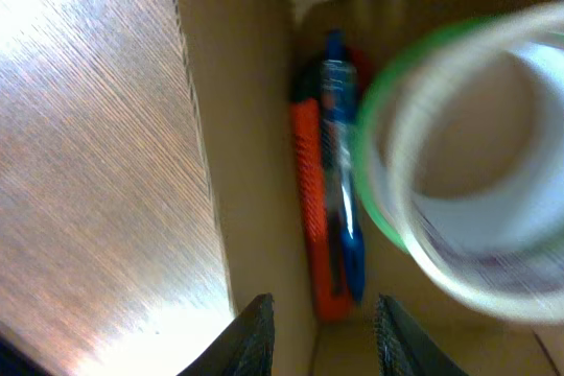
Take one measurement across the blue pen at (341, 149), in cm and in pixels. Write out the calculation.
Actual span ≈ 13.3 cm
Edges: (336, 31), (348, 287)
Apparent span = sqrt((348 - 336)^2 + (287 - 31)^2) = 256 px
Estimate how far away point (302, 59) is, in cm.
15.7
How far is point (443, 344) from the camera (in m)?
0.196
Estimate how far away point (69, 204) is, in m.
0.215
